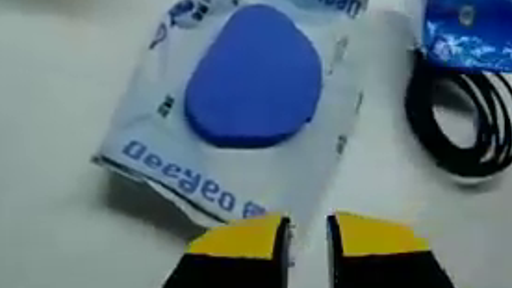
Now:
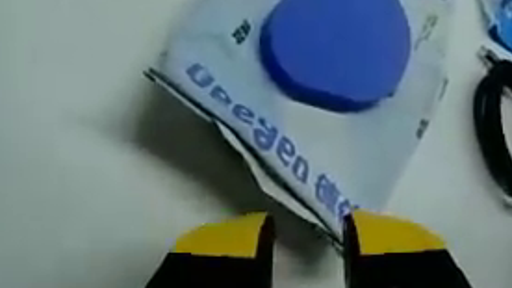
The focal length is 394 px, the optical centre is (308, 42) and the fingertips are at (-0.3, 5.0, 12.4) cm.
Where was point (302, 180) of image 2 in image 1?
[228, 210]
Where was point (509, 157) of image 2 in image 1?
[451, 143]
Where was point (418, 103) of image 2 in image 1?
[335, 121]
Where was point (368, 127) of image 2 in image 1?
[288, 153]
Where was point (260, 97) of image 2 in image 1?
[188, 153]
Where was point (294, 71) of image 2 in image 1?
[213, 126]
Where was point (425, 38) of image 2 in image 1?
[338, 59]
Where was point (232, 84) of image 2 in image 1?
[163, 149]
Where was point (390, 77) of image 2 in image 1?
[306, 105]
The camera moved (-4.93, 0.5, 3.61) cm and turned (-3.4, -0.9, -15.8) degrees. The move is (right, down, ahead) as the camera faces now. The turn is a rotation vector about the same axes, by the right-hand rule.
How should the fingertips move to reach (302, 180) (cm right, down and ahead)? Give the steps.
In image 1: (228, 210)
Lens distortion: too large to triangulate
Depth by eye: about 13.2 cm
Right of the camera: about -0.2 cm
Down from the camera: about 4.8 cm
Offset = (right, down, depth) - fingertips = (-0.2, 4.8, 13.2) - (-0.3, 5.0, 12.4) = (0.1, -0.2, 0.8) cm
Is that point where the fingertips would close? maybe
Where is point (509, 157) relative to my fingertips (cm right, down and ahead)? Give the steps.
In image 1: (451, 143)
Lens distortion: too large to triangulate
Depth by eye: about 22.4 cm
Right of the camera: about 13.0 cm
Down from the camera: about 7.4 cm
Offset = (right, down, depth) - fingertips = (13.0, 7.4, 22.4) - (-0.3, 5.0, 12.4) = (13.3, 2.4, 10.0) cm
Is that point where the fingertips would close? no
